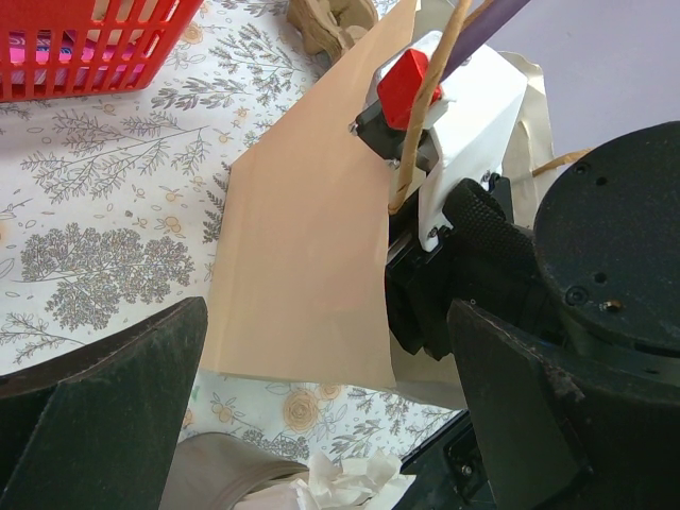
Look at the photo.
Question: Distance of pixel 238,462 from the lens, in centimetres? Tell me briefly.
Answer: Pixel 238,462 appears at a camera distance of 27.8 centimetres.

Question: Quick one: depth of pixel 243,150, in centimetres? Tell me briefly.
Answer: The camera sees pixel 243,150 at a depth of 44.7 centimetres.

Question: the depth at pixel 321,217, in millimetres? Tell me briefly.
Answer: The camera is separated from pixel 321,217 by 239 millimetres.

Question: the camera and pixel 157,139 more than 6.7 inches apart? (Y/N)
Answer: Y

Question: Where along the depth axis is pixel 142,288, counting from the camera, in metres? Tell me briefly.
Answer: Pixel 142,288 is at a depth of 0.364 metres.

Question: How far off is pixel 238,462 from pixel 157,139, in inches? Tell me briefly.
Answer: As the crow flies, pixel 157,139 to pixel 238,462 is 11.7 inches.

